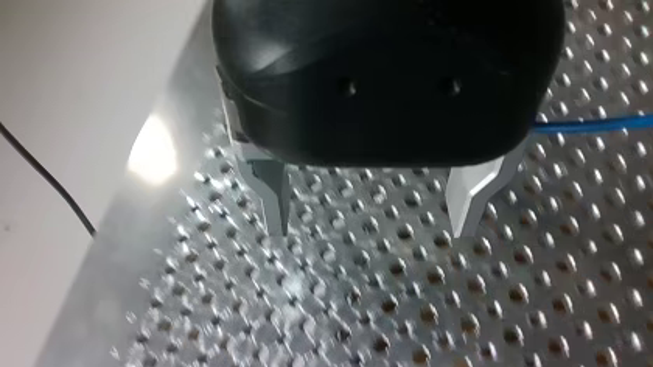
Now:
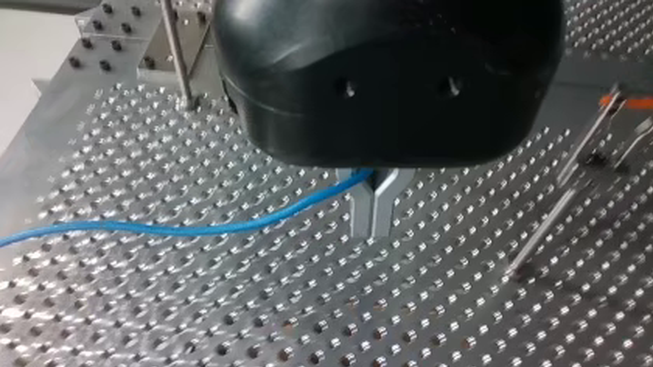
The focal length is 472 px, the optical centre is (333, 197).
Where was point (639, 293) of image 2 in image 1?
out of view
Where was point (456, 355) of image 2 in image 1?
out of view
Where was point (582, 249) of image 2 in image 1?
out of view
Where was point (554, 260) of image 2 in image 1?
out of view
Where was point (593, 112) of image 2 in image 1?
out of view
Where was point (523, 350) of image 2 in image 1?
out of view
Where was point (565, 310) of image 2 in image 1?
out of view
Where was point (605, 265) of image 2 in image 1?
out of view
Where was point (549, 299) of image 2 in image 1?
out of view
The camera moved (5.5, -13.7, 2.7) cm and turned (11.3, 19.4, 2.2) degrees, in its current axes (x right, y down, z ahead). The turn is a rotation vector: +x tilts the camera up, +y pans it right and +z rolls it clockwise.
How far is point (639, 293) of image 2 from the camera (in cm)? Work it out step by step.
In image 1: out of view, so can't triangulate
Depth by eye ≈ 35.2 cm
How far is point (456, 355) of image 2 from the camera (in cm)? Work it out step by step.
In image 1: out of view, so can't triangulate
Depth by eye ≈ 31.3 cm
